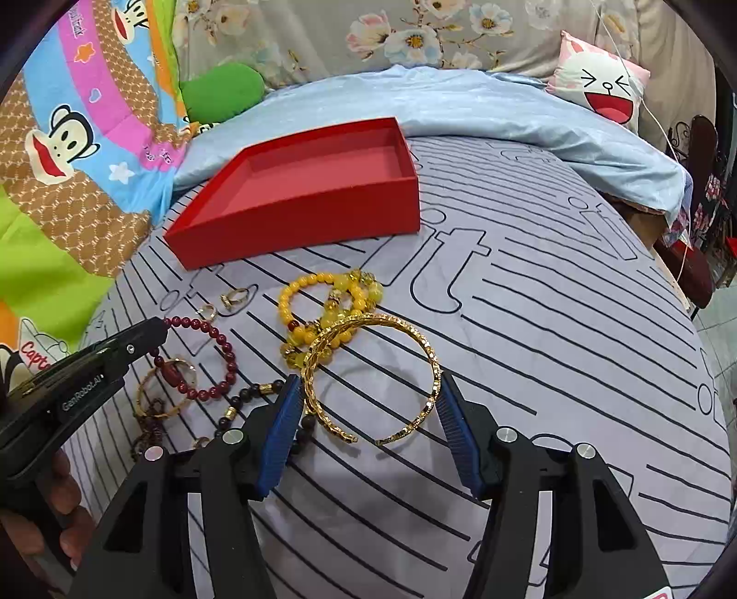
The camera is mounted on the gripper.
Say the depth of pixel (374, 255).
about 220 millimetres
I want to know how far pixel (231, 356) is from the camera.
about 179 millimetres
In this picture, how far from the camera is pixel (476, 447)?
about 71 millimetres
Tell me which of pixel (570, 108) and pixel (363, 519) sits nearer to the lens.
pixel (363, 519)
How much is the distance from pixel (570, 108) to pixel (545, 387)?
about 883 millimetres
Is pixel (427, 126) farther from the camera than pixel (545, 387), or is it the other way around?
pixel (427, 126)
